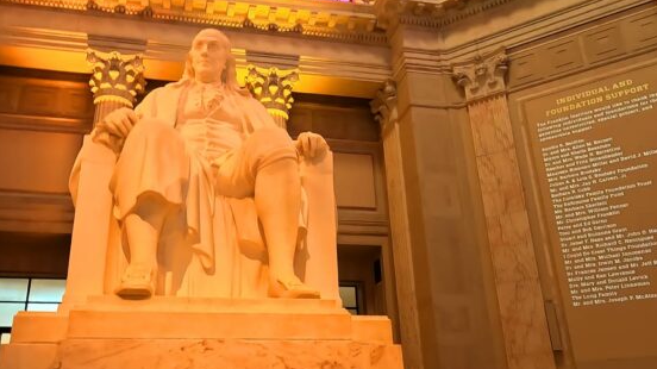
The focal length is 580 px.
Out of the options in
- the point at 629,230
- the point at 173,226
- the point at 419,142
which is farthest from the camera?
the point at 419,142

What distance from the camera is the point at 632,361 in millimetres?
5699

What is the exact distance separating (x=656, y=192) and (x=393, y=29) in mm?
3946

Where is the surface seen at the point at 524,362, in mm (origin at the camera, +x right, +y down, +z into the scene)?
(2027, 1852, 6166)

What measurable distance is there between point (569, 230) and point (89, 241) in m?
5.23

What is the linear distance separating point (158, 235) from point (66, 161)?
5661mm

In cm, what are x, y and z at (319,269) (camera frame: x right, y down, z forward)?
(-5, 44, 296)

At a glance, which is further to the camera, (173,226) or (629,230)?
(629,230)

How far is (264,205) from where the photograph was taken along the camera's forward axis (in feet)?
9.31

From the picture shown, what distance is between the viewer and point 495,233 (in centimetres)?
681

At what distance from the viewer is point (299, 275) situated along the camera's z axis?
2.93 meters

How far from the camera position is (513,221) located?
6737 mm

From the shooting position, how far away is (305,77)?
27.2ft

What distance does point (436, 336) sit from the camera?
6.47m

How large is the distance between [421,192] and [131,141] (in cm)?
488

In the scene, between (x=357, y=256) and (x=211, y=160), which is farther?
(x=357, y=256)

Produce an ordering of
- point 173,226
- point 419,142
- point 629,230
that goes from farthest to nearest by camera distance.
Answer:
1. point 419,142
2. point 629,230
3. point 173,226

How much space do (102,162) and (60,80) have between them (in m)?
5.96

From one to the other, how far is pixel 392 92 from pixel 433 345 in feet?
11.8

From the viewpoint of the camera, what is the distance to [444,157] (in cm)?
737

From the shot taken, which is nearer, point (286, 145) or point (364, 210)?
point (286, 145)

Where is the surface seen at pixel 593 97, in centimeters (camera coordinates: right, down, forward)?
(295, -98, 676)

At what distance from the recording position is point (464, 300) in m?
6.65
